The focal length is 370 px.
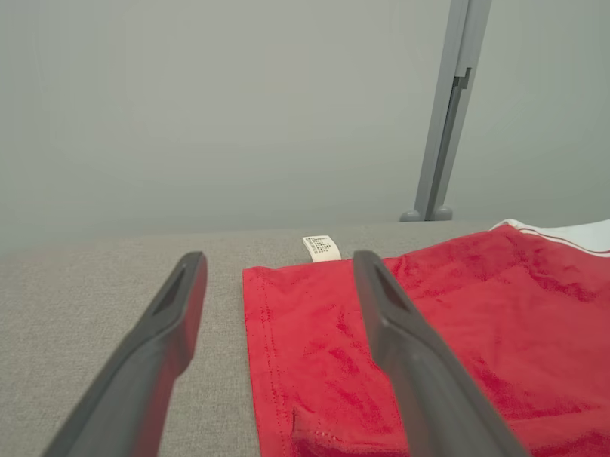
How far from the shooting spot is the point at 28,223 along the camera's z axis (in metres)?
0.638

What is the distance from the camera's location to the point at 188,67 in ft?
1.870

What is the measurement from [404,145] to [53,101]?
1.936 ft

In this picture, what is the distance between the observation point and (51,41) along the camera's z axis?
0.522 metres

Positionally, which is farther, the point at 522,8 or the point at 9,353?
the point at 522,8

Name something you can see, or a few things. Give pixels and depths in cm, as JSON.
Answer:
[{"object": "hem", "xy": [263, 370], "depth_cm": 22.6}]

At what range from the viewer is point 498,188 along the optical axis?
2.486ft

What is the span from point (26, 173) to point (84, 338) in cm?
49.7

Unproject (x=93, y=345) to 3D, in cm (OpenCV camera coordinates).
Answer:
(-14.9, 8.2, 25.0)

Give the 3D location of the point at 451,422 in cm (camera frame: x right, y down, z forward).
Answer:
(2.5, 3.3, 6.2)

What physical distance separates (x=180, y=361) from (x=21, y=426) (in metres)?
0.197

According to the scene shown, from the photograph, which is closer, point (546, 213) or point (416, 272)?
point (416, 272)

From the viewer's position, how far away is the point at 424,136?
678mm

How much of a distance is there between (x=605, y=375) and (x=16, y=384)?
1.208 ft

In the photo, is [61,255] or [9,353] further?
[61,255]

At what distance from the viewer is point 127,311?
0.282 metres

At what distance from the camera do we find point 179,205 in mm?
667

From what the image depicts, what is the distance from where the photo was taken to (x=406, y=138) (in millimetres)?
675
